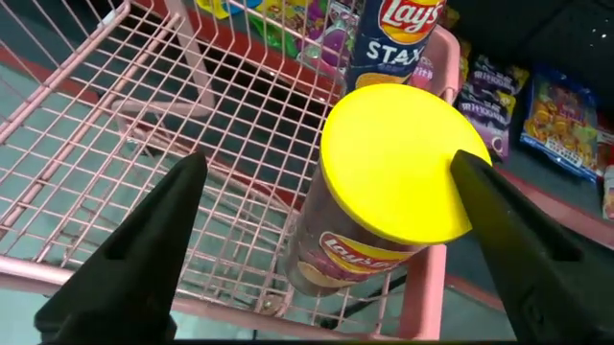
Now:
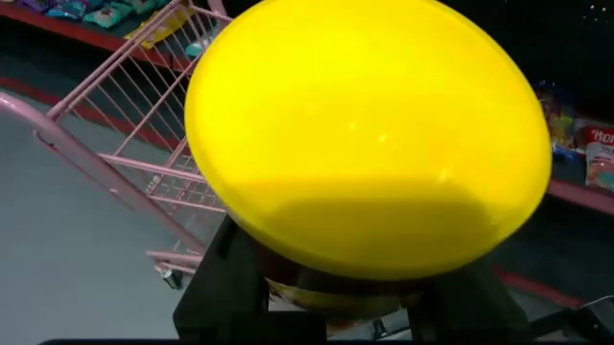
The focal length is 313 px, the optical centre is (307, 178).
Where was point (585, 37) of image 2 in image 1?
out of view
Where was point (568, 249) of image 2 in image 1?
hidden
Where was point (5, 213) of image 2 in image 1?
out of view
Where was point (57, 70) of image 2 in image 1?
out of view
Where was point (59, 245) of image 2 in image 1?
out of view
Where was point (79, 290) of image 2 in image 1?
out of view
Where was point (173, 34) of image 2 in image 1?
out of view
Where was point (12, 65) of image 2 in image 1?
out of view
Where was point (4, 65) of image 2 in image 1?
out of view
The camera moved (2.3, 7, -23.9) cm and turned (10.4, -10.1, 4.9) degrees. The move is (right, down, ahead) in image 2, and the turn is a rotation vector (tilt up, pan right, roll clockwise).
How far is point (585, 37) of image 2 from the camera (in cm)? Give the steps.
Same point in image 1: out of view, so can't triangulate
Estimated depth ~ 72.9 cm
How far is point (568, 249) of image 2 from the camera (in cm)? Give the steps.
Same point in image 1: hidden, so can't triangulate
Estimated depth ~ 102.9 cm
